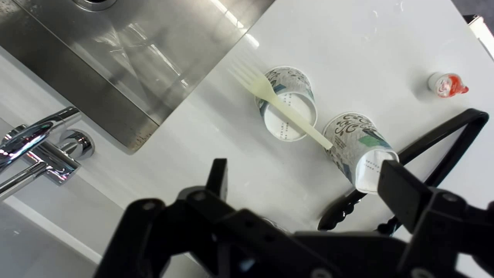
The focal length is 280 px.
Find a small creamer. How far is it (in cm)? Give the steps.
Location: (445, 85)
Endpoints: (448, 73), (448, 97)
Size in the image = 97 - 73 = 24 px
Actual size ≈ 3.3 cm
Distance = focal length · actual size / size in the image = 280 · 3.3 / 24 = 38.5 cm
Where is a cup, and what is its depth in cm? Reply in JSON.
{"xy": [295, 83], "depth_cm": 34.2}
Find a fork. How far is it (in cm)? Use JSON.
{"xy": [291, 114], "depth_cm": 32.0}
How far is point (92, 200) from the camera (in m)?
0.476
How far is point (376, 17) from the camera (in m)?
0.383
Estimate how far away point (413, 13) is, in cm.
38.0
